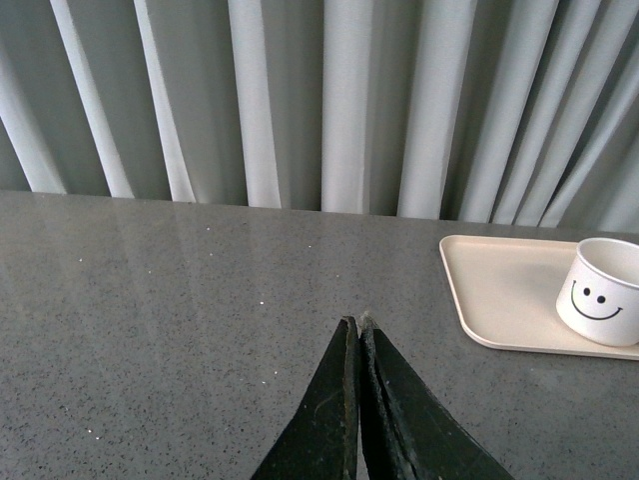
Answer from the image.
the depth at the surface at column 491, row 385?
37.7 cm
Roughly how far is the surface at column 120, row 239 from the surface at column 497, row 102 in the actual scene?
58.6 cm
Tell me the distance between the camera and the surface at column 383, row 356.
8.2 cm
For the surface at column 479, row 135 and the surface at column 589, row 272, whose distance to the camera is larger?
the surface at column 479, row 135
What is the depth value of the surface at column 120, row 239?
60.1 cm
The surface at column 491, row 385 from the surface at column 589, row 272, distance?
15.8 cm
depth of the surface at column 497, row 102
55.6 cm
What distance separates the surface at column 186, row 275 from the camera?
52.3 cm
